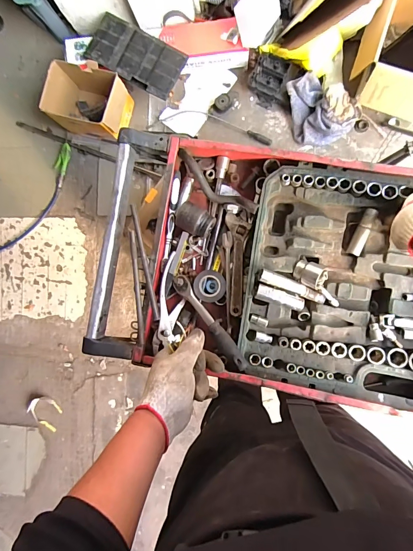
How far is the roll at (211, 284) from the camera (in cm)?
59.2
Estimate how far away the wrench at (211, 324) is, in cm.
57.4
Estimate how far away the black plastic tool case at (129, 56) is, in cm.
122.7
